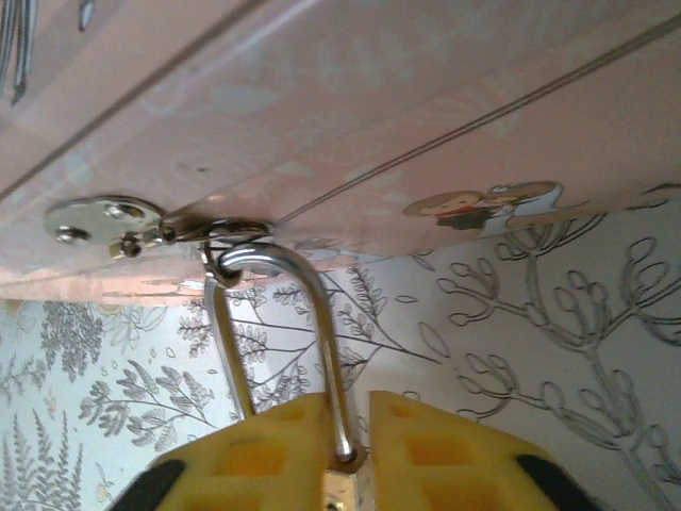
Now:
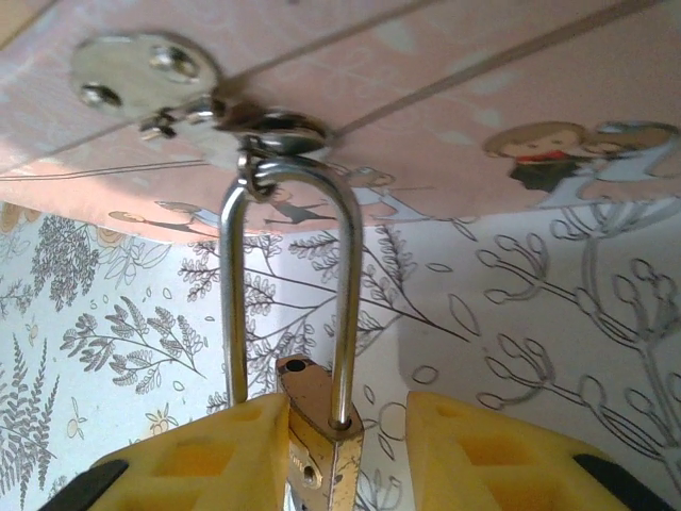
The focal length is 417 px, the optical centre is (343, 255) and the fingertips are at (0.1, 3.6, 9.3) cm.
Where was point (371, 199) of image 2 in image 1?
[330, 254]
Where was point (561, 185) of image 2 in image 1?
[487, 224]
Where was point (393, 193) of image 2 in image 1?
[346, 248]
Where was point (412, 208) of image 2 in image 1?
[369, 254]
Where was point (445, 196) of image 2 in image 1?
[393, 243]
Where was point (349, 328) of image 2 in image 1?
[330, 379]
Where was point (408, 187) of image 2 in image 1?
[357, 243]
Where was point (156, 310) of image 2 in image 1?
[163, 369]
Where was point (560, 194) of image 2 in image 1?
[490, 228]
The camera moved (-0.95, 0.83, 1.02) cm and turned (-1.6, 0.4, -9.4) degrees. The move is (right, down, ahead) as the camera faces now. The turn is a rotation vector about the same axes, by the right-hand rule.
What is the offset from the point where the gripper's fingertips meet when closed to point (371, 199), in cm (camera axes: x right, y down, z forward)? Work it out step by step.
In image 1: (330, 254)
Lens distortion: small
Without the rotation = (330, 254) rotated by (1.6, -0.4, 9.4) degrees = (328, 240)
Shift in x = 328 - 371 = -43 px
Pixels from centre = 328 - 343 = -15 px
Depth = (focal length · move right - pixels from centre · move ahead) / shift = (417 · (-0.95) - (-15) · 1.02) / (-43) = (-396.15 - (-15.3)) / (-43) = -380.85 / (-43) = 8.9 cm
Right of the camera = (x - centre x) · depth / focal length = (371 - 343) · 8.9 / 417 = 0.6 cm
Down from the camera = (y - centre y) · depth / focal length = (199 - 255) · 8.9 / 417 = -1.2 cm
From the fingertips = (right, down, depth) - fingertips = (0.6, -1.2, 8.9) - (0.1, 3.6, 9.3) = (0.5, -4.8, -0.4) cm
Between the fingers? no
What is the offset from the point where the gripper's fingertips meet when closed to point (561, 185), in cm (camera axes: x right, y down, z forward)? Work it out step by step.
In image 1: (487, 224)
Lens distortion: small
Without the rotation = (487, 224) rotated by (1.6, -0.4, 9.4) degrees = (488, 236)
Shift in x = 488 - 561 = -73 px
Pixels from centre = 488 - 343 = 145 px
Depth = (focal length · move right - pixels from centre · move ahead) / shift = (417 · (-0.95) - 145 · 1.02) / (-73) = (-396.15 - 147.9) / (-73) = -544.05 / (-73) = 7.5 cm
Right of the camera = (x - centre x) · depth / focal length = (561 - 343) · 7.5 / 417 = 3.9 cm
Down from the camera = (y - centre y) · depth / focal length = (185 - 255) · 7.5 / 417 = -1.3 cm
From the fingertips = (right, down, depth) - fingertips = (3.9, -1.3, 7.5) - (0.1, 3.6, 9.3) = (3.8, -4.9, -1.8) cm
Between the fingers? no
